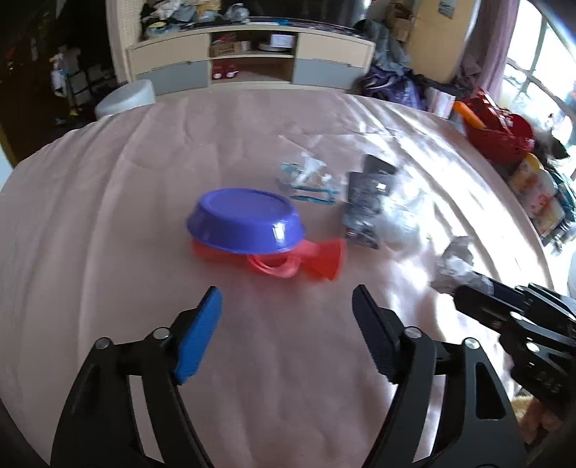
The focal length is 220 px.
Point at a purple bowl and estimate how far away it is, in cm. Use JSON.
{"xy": [244, 221], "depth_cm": 10.9}
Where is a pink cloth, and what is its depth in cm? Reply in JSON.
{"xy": [288, 389], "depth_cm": 10.2}
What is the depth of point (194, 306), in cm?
12.2
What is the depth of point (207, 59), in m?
0.89
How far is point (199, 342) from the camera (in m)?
0.07
